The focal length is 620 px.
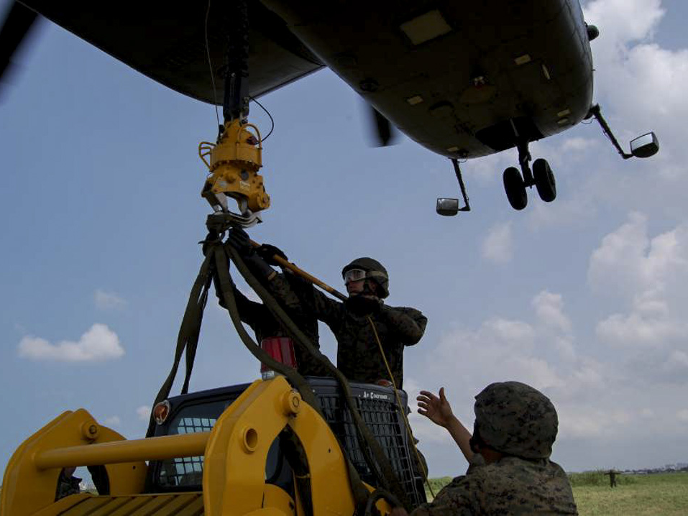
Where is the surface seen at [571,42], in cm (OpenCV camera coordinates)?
(317, -299, 866)

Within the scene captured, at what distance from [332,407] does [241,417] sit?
948 millimetres

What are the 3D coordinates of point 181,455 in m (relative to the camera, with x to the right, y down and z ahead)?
(-0.62, 0.75, 2.35)

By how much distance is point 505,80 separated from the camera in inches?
358

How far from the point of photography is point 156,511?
2.62 metres

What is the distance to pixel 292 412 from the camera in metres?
2.49

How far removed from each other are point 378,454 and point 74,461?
141 centimetres

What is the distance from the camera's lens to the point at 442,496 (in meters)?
2.67

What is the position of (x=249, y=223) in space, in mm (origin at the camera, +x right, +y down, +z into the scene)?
(-617, -223, 4062)

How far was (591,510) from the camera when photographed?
13.1 meters

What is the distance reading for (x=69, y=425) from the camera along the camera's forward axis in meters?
3.31

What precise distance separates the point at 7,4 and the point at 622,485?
21.5 metres

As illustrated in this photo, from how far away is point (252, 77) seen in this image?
9903mm

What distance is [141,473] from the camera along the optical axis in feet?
11.6

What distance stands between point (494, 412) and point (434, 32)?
5.85m

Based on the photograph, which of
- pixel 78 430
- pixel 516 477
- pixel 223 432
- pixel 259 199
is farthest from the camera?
pixel 259 199

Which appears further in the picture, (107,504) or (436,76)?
(436,76)

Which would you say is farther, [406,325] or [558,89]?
[558,89]

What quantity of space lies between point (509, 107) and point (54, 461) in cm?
886

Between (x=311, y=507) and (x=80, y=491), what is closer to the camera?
(x=311, y=507)

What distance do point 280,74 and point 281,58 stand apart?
46 centimetres

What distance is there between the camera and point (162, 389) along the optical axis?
3.45m

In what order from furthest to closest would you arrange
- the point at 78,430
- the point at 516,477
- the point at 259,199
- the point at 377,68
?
the point at 377,68
the point at 259,199
the point at 78,430
the point at 516,477
